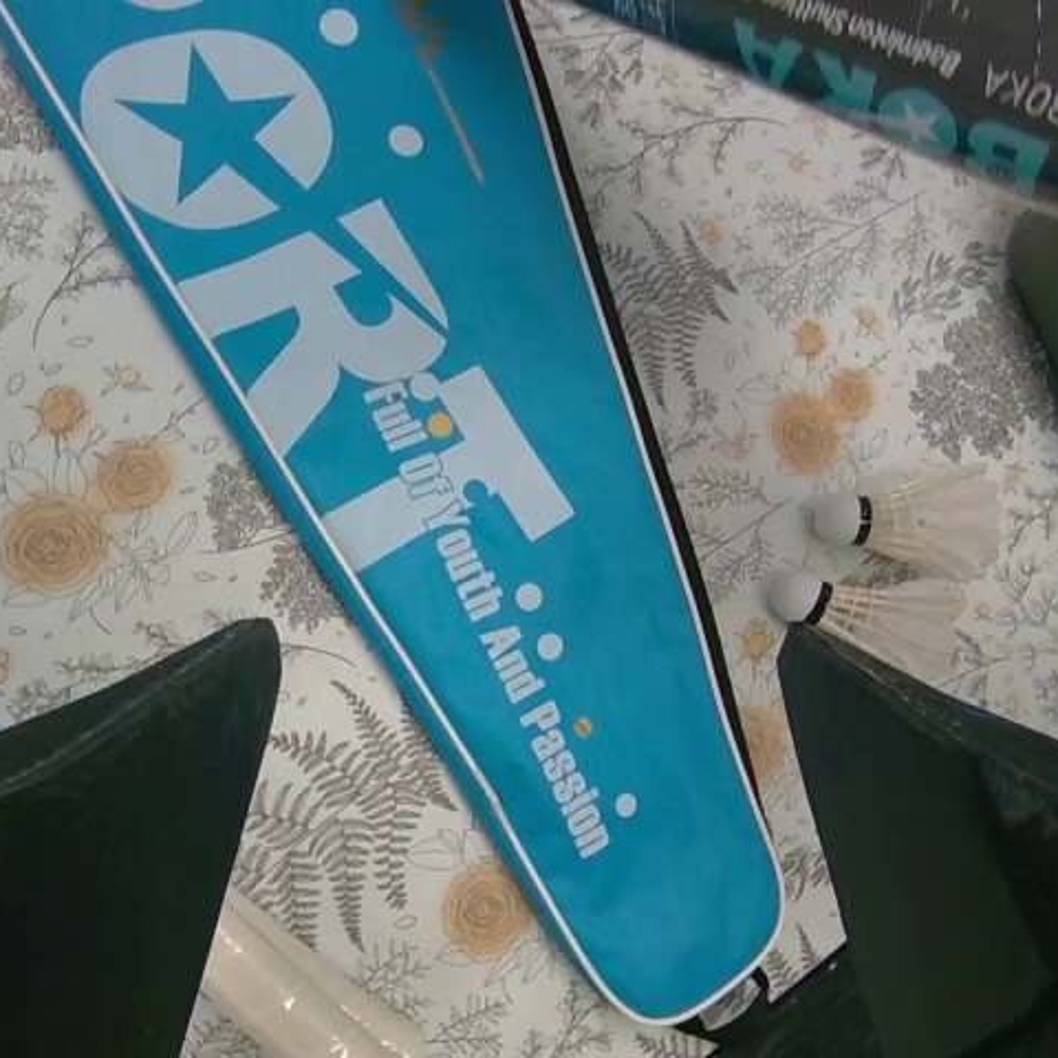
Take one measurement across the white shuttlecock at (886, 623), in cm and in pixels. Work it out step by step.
Physical size: about 9.1 cm
Edge pixels: (770, 600), (952, 636)
Apparent size = sqrt((952 - 770)^2 + (636 - 600)^2) = 186 px
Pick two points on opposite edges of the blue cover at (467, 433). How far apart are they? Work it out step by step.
Physical size: about 17.3 cm
Edge pixels: (301, 531), (621, 345)
Apparent size = sqrt((621 - 301)^2 + (531 - 345)^2) = 370 px
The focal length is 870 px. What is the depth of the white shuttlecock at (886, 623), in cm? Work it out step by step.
Depth = focal length * physical size / apparent size = 870 * 9.1 / 186 = 42.6 cm
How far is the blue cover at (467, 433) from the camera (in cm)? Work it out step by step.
Depth = focal length * physical size / apparent size = 870 * 17.3 / 370 = 40.7 cm
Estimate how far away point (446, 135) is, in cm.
40.9
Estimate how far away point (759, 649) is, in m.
0.44
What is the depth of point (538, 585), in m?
0.39
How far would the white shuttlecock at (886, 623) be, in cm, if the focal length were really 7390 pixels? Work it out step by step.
Depth = focal length * physical size / apparent size = 7390 * 9.1 / 186 = 361.6 cm
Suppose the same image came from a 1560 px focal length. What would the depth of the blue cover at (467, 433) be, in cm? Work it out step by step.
Depth = focal length * physical size / apparent size = 1560 * 17.3 / 370 = 72.9 cm
